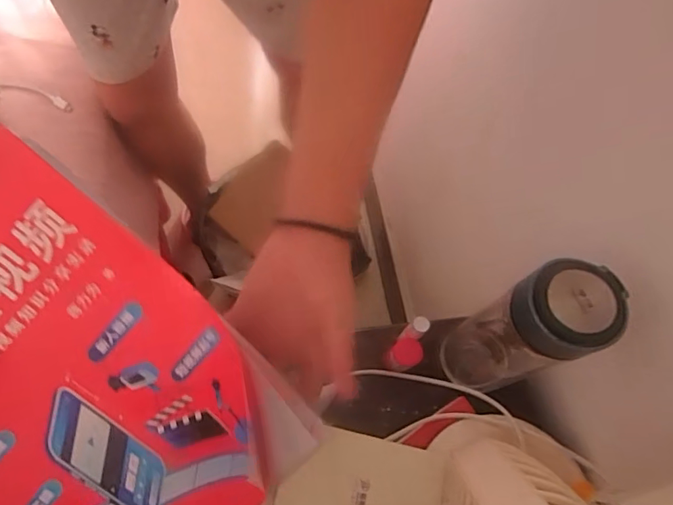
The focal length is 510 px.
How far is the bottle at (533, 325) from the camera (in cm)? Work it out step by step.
Endpoints: (439, 356), (625, 287)
Physical span ≈ 18.0 cm
Span in pixels = √((625 - 439)² + (356 - 287)²) = 198 px
Depth = focal length × physical span / span in pixels = 510 × 18.0 / 198 = 46.4 cm
